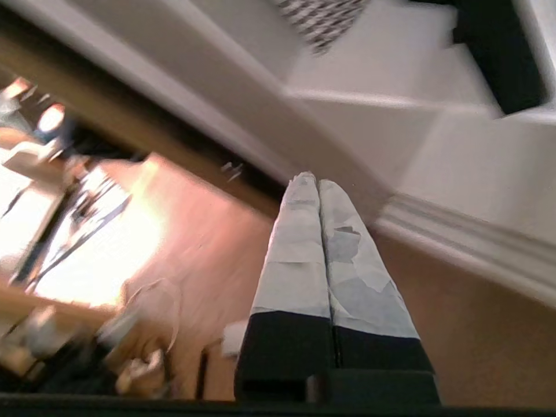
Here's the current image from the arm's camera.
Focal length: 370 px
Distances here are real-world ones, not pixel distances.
How far off is the spot at pixel (191, 196) from the spot at pixel (163, 190)? Roughly 0.39 m.
What's the camera's distance to the spot at pixel (57, 48)? Roughly 0.65 m.
Okay, the spot at pixel (440, 223) versus the spot at pixel (212, 99): which one's closer to the camera? The spot at pixel (212, 99).
Depth to the spot at pixel (191, 196), please. Roughly 1.95 m.
